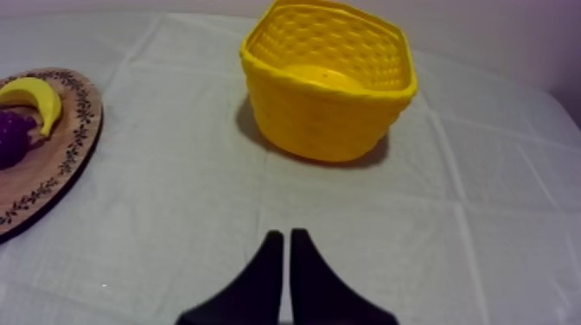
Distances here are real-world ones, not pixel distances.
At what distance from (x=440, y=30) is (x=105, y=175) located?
2.023 ft

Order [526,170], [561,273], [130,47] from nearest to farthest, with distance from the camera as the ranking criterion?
1. [561,273]
2. [526,170]
3. [130,47]

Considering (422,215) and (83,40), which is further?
(83,40)

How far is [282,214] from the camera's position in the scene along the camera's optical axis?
11.93 inches

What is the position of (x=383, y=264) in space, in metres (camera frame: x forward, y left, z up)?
(0.280, -0.073, -0.089)

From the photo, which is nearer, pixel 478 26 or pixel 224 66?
pixel 224 66

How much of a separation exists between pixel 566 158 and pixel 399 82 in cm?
37.0

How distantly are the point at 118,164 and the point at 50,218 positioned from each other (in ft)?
0.304

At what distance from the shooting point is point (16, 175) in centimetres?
26.1

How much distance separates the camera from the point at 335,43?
0.446 m

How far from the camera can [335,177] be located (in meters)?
0.343

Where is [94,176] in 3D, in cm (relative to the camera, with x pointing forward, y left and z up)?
(29.6, 20.8, -1.3)

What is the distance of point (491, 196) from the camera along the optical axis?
1.179ft

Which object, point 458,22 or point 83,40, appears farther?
point 458,22

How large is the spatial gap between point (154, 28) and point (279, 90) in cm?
38.5

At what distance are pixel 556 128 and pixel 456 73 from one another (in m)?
0.237

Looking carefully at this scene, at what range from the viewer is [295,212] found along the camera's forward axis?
12.09 inches

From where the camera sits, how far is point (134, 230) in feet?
0.871

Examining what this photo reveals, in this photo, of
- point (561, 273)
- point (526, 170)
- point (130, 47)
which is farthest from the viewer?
point (130, 47)

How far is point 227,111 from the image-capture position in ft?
1.277

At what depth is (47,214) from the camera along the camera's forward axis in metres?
0.254

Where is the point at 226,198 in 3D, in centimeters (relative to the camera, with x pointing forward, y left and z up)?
(30.5, 6.8, -3.2)

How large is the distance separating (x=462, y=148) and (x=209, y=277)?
34.9 cm
